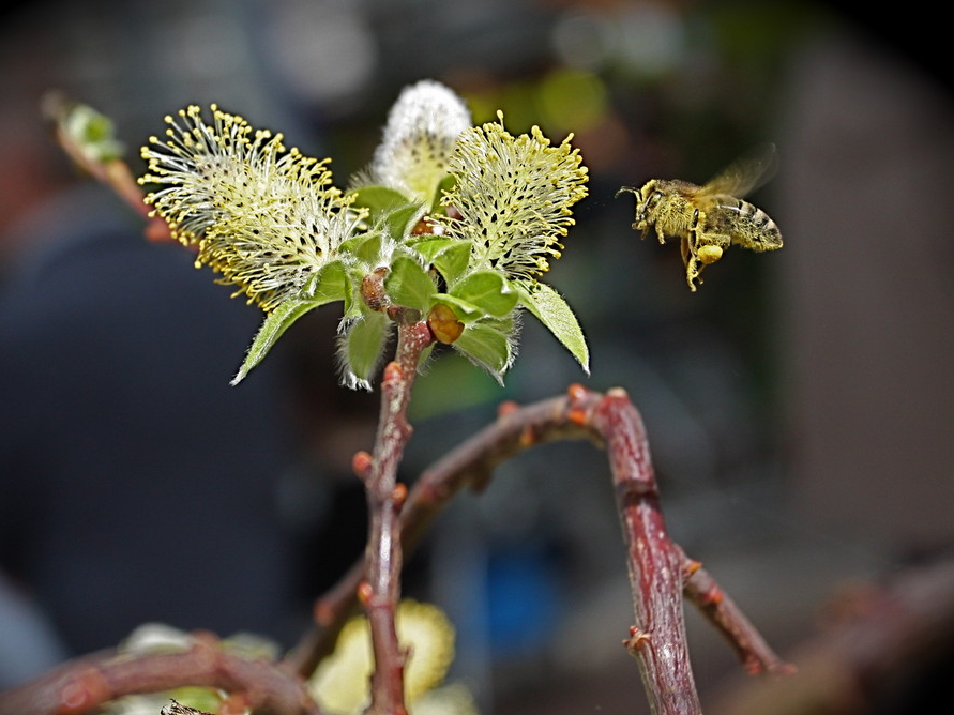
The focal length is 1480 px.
How much distance separates the camera from the honey bee in flight at 710,213? (in mm) Format: JSON -> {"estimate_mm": 140}
What size is the honey bee in flight at 710,213 along its longest edge? (in mm) Format: JSON -> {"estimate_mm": 15}
